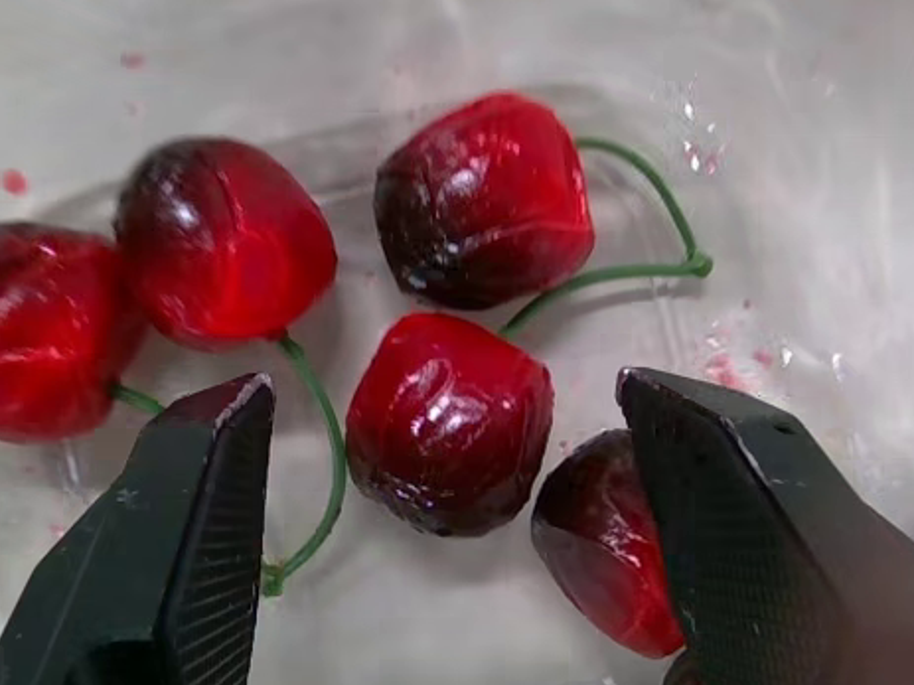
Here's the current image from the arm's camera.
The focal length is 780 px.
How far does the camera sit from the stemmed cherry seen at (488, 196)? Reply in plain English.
From the viewpoint of this photo, the stemmed cherry seen at (488, 196) is 10.8cm away.
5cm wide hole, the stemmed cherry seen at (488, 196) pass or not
yep
